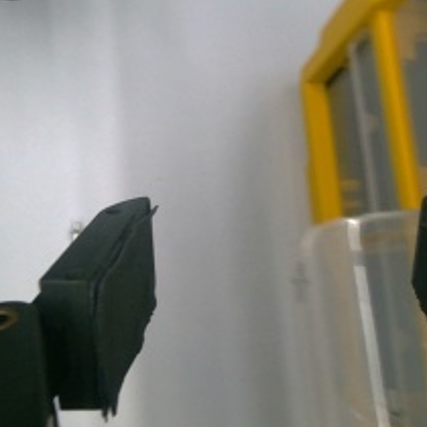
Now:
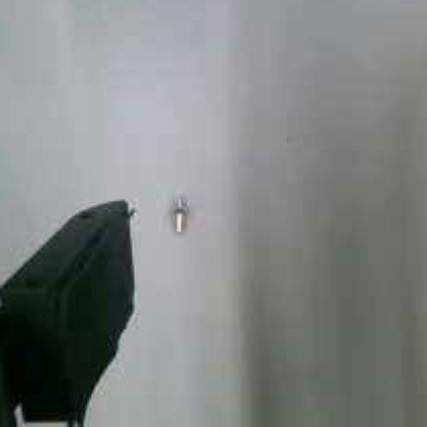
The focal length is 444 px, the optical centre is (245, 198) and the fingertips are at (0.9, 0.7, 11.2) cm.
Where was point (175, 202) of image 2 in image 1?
[73, 226]
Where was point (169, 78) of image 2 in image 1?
[69, 137]
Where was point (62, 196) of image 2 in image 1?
out of view
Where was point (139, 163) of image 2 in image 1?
[47, 199]
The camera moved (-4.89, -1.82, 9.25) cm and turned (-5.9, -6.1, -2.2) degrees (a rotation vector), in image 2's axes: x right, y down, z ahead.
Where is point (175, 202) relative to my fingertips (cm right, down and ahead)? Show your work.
Same point in image 1: (73, 226)
Lens distortion: small
Without the rotation = (73, 226) rotated by (5.9, 6.1, 2.2) degrees = (125, 175)
Parallax in x = 125 − 175 = -50 px
Pixels from centre = 125 − 245 = -120 px
Depth = (focal length × move right − pixels from centre × move ahead) / parallax = (444 × (-4.89) − (-120) × 9.25) / (-50) = (-2171.16 − (-1110)) / (-50) = -1061.16 / (-50) = 21.2 cm
Right of the camera = (x − centre x) × depth / focal length = (175 − 245) × 21.2 / 444 = -3.3 cm
Down from the camera = (y − centre y) × depth / focal length = (202 − 198) × 21.2 / 444 = 0.2 cm
From the fingertips = (right, down, depth) − fingertips = (-3.3, 0.2, 21.2) − (0.9, 0.7, 11.2) = (-4.2, -0.5, 10.0) cm
Between the fingers? no
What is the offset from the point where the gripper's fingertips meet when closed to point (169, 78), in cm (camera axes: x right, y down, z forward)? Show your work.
Same point in image 1: (69, 137)
Lens distortion: small
Without the rotation = (69, 137) rotated by (5.9, 6.1, 2.2) degrees = (122, 87)
Parallax in x = 122 − 169 = -47 px
Pixels from centre = 122 − 245 = -123 px
Depth = (focal length × move right − pixels from centre × move ahead) / parallax = (444 × (-4.89) − (-123) × 9.25) / (-47) = (-2171.16 − (-1137.75)) / (-47) = -1033.41 / (-47) = 22.0 cm
Right of the camera = (x − centre x) × depth / focal length = (169 − 245) × 22.0 / 444 = -3.8 cm
Down from the camera = (y − centre y) × depth / focal length = (78 − 198) × 22.0 / 444 = -5.9 cm
From the fingertips = (right, down, depth) − fingertips = (-3.8, -5.9, 22.0) − (0.9, 0.7, 11.2) = (-4.7, -6.6, 10.8) cm
Between the fingers? no
